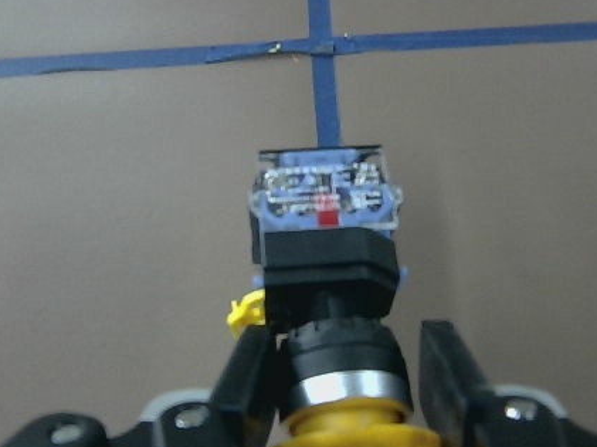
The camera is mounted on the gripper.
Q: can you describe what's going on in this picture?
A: a gripper's dark fingers reach in from the bottom, on either side of a part with a black body, a silver ring and a yellow end. a see-through bluish block with a bit of red is at the far end of the part, and a small yellow piece sticks out on the left. behind it is a plain brownish surface marked with blue tape.
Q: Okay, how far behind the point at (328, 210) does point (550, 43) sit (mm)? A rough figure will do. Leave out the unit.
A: 117
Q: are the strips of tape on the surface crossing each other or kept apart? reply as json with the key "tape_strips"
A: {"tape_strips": "crossing"}
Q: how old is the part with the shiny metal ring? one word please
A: unknown
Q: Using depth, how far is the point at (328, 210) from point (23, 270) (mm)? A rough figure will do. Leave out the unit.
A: 129
